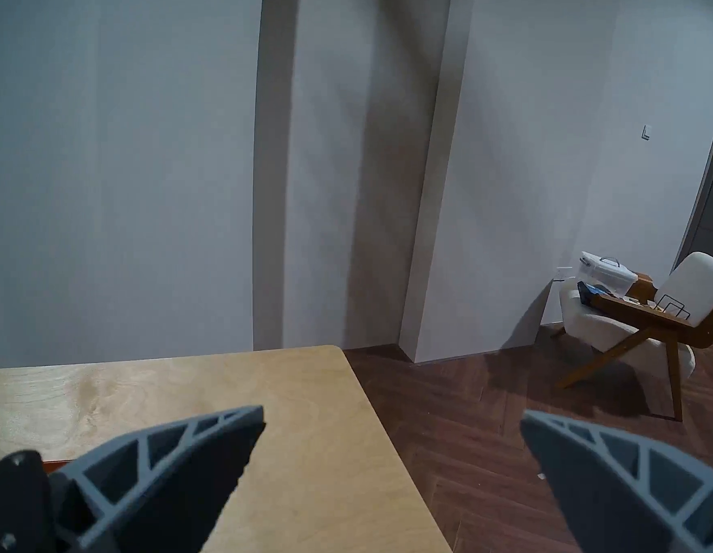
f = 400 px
camera to the surface at 483,84 distance pls

approximately 1.58 m

camera to the surface at 211,269 distance pls

approximately 1.45 m

camera to the surface at 531,533 distance pls

approximately 1.10 m

camera to the surface at 236,267 distance pls

approximately 1.49 m

camera to the surface at 9,249 distance pls

approximately 1.34 m

camera to the surface at 299,305 distance pls

approximately 1.86 m

